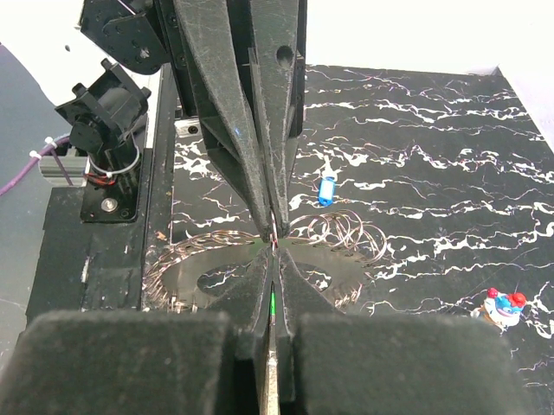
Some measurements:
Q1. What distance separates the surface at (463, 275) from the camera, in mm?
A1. Around 483 mm.

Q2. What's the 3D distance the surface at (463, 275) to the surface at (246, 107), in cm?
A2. Around 45.7 cm.

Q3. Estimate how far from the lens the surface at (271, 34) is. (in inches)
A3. Around 5.7 in.

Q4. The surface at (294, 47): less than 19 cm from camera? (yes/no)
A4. Yes.

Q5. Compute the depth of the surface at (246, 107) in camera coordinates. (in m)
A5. Around 0.150 m.

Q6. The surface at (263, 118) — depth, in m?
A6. Around 0.148 m.

